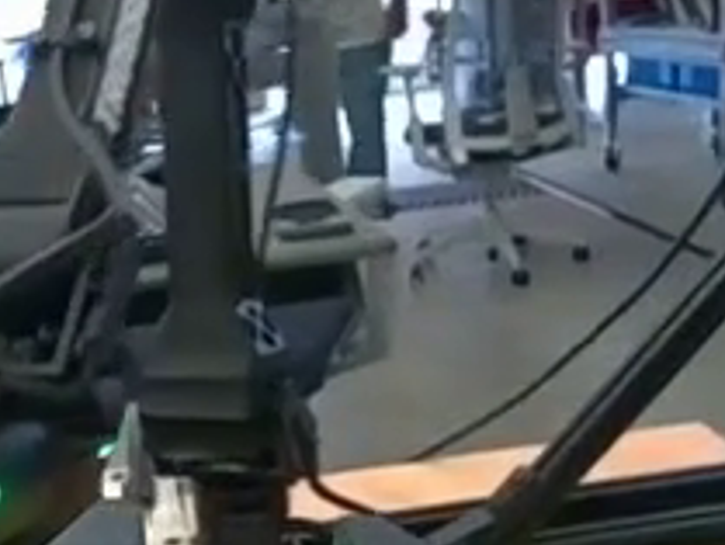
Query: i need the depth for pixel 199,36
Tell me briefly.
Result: Measured from the camera, pixel 199,36 is 0.570 meters away.
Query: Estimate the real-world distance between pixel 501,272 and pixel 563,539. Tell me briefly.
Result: As the crow flies, pixel 501,272 to pixel 563,539 is 3.492 meters.
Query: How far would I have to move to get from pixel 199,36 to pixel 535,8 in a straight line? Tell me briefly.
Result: The real-world distance between pixel 199,36 and pixel 535,8 is approximately 3.648 meters.
